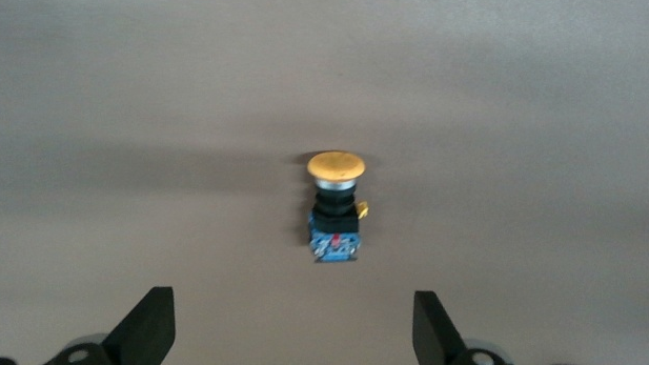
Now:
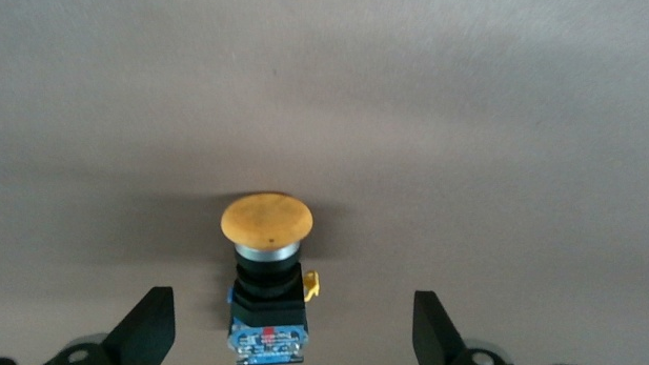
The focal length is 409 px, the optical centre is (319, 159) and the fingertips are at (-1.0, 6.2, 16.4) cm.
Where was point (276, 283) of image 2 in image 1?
[342, 205]
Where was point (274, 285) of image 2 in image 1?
[340, 206]
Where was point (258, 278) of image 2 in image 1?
[330, 201]
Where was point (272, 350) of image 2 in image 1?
[338, 251]
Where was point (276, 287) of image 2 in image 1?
[342, 207]
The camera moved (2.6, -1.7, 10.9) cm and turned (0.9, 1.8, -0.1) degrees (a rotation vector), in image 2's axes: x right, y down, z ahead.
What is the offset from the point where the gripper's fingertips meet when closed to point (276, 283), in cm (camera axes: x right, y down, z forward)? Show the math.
Same point in image 1: (342, 205)
Lens distortion: small
Without the rotation = (342, 205) rotated by (-0.9, -1.8, 0.1) degrees = (329, 211)
Disparity in y = 211 - 283 = -72 px
Pixels from centre = 211 - 159 = 52 px
Depth = (focal length * move down - pixels from centre * move ahead) / disparity = (409 * (-1.7) - 52 * 10.9) / (-72) = (-695.3 - 566.8) / (-72) = -1262.1 / (-72) = 17.5 cm
Right of the camera = (x - centre x) * depth / focal length = (276 - 319) * 17.5 / 409 = -1.8 cm
Down from the camera = (y - centre y) * depth / focal length = (283 - 159) * 17.5 / 409 = 5.3 cm
From the fingertips = (right, down, depth) - fingertips = (-1.8, 5.3, 17.5) - (-1.0, 6.2, 16.4) = (-0.8, -0.9, 1.1) cm
Is that point where the fingertips would close? maybe
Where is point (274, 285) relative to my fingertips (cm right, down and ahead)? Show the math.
Same point in image 1: (340, 206)
Lens distortion: small
Without the rotation = (340, 206) rotated by (-0.9, -1.8, 0.1) degrees = (327, 212)
Disparity in y = 212 - 285 = -73 px
Pixels from centre = 212 - 159 = 53 px
Depth = (focal length * move down - pixels from centre * move ahead) / disparity = (409 * (-1.7) - 53 * 10.9) / (-73) = (-695.3 - 577.7) / (-73) = -1273 / (-73) = 17.4 cm
Right of the camera = (x - centre x) * depth / focal length = (274 - 319) * 17.4 / 409 = -1.9 cm
Down from the camera = (y - centre y) * depth / focal length = (285 - 159) * 17.4 / 409 = 5.4 cm
From the fingertips = (right, down, depth) - fingertips = (-1.9, 5.4, 17.4) - (-1.0, 6.2, 16.4) = (-0.9, -0.8, 1.0) cm
Is that point where the fingertips would close? maybe
